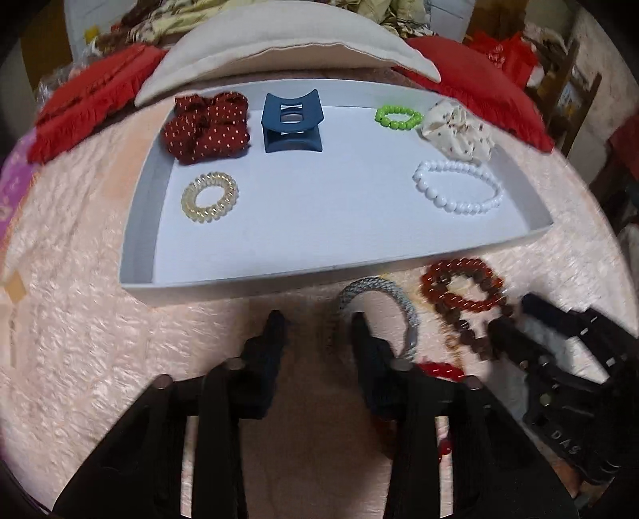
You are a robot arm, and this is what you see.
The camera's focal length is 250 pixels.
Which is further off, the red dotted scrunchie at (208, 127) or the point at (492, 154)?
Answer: The point at (492, 154).
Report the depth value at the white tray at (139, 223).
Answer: 12.3cm.
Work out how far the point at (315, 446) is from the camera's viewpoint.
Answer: 9.7cm.
